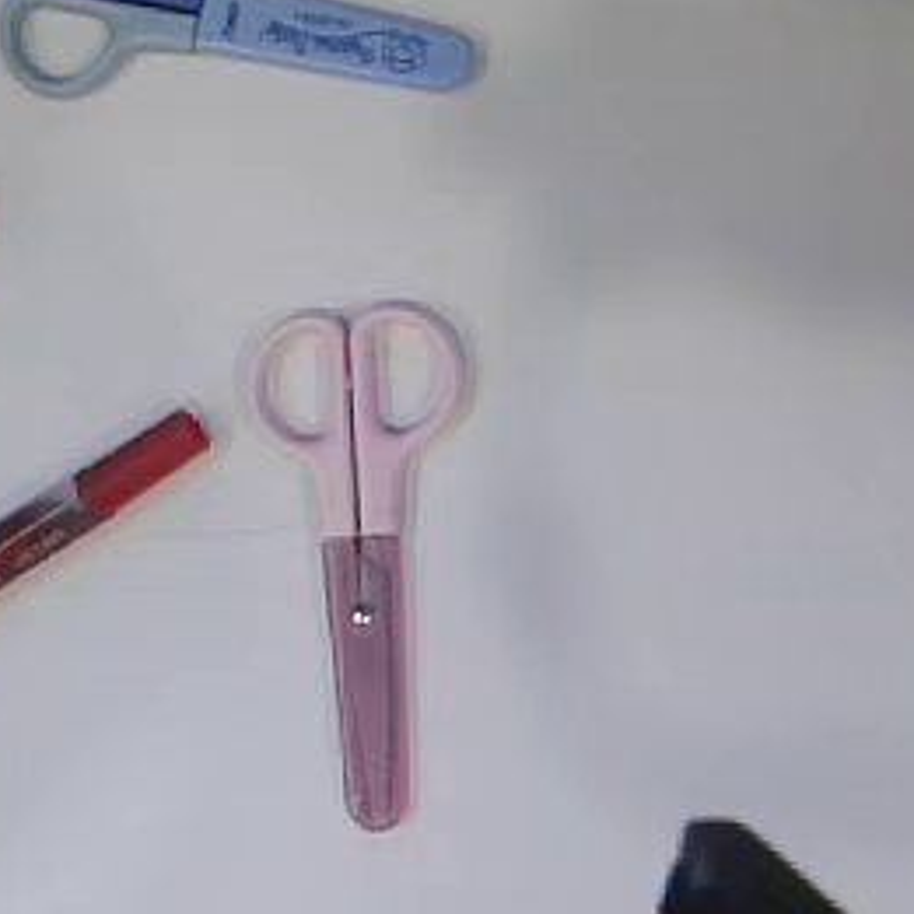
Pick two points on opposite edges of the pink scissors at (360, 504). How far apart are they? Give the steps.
Physical size ≈ 12.1 cm
Edges: (360, 313), (360, 824)
Apparent size = 824 - 313 = 511 px
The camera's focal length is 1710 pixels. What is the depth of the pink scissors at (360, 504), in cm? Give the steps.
Depth = focal length × physical size / apparent size = 1710 × 12.1 / 511 = 40.5 cm
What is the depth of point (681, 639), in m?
0.385
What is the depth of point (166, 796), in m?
0.423
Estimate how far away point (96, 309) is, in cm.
43.5
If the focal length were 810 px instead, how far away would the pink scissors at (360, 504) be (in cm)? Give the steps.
Depth = focal length × physical size / apparent size = 810 × 12.1 / 511 = 19.2 cm
